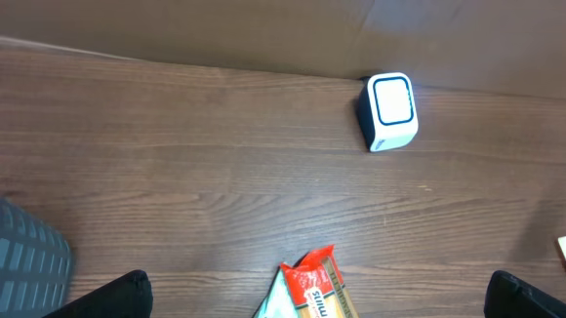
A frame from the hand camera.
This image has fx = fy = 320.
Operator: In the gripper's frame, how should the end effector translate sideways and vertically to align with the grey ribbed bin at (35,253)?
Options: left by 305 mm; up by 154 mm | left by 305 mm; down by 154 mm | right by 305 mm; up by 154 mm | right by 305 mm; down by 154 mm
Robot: left by 305 mm; down by 154 mm
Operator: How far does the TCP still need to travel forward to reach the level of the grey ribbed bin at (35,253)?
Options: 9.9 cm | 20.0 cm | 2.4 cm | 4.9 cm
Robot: 20.0 cm
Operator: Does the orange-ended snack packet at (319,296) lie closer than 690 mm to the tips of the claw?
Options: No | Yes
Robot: Yes
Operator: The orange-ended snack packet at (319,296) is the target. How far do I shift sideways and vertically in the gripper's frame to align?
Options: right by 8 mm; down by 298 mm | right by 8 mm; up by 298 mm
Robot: right by 8 mm; down by 298 mm
